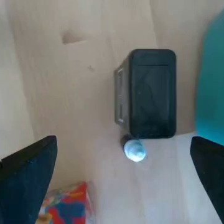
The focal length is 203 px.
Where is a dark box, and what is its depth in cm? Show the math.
Position in the image: (145, 101)
Edge pixels: (145, 49), (145, 138)
Apparent span = 138 − 49 = 89 px
Real span ≈ 5.5 cm
Depth = focal length × real span / apparent span = 203 × 5.5 / 89 = 12.5 cm
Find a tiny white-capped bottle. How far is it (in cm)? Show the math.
Position in the image: (134, 150)
Edge pixels: (129, 140), (139, 160)
Apparent span = √((139 − 129)² + (160 − 140)²) = 22 px
Real span ≈ 2.0 cm
Depth = focal length × real span / apparent span = 203 × 2.0 / 22 = 18.5 cm
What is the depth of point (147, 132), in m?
0.127
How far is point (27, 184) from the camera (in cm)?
7.4
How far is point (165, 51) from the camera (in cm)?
12.5
